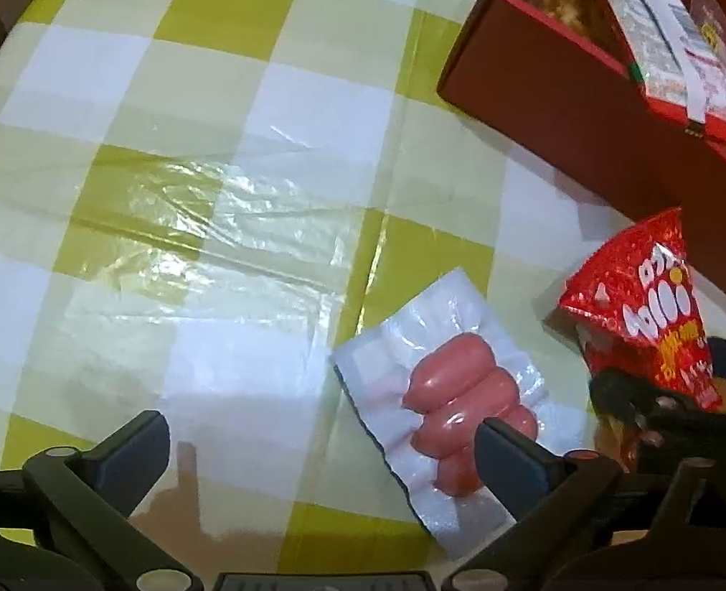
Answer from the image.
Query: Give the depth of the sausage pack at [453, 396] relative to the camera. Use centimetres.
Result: 17.8 centimeters.
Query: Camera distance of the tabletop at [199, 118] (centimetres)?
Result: 19.1 centimeters.
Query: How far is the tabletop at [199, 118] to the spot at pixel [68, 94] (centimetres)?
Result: 5.8 centimeters.
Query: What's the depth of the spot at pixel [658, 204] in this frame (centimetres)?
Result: 20.4 centimeters.
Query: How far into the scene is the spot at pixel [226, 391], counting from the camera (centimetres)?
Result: 17.2 centimeters.
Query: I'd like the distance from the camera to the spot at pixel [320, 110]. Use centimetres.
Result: 20.1 centimeters.
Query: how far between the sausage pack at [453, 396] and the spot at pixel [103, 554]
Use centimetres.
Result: 13.5 centimeters.
